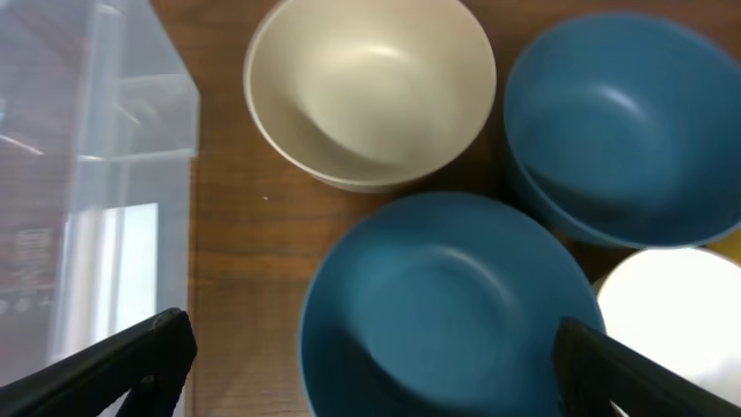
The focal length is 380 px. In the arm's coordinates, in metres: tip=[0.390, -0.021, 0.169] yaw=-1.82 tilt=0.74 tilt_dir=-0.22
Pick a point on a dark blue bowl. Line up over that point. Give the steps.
Dark blue bowl: pixel (446, 302)
Going straight down, the gripper lands at: (375, 335)
Offset right in the image: about 0.051 m
Offset up in the image: about 0.022 m
Image right, in the arm's axes = (cos(yaw), sin(yaw)) = (cos(-1.82), sin(-1.82)) = (-0.247, -0.969)
Image up, in the arm's axes = (-sin(yaw), cos(yaw)) = (0.969, -0.247)
Move = offset right * image right + offset up * image up = 0.051 * (-0.247, -0.969) + 0.022 * (0.969, -0.247) = (0.009, -0.055) m
New position = tip + move = (0.390, -0.021) + (0.009, -0.055) = (0.399, -0.076) m
Distance to move = sqrt(0.009^2 + (-0.055)^2) = 0.056 m
Lined up before moving (within 0.02 m)? 0.056 >= 0.02, so no
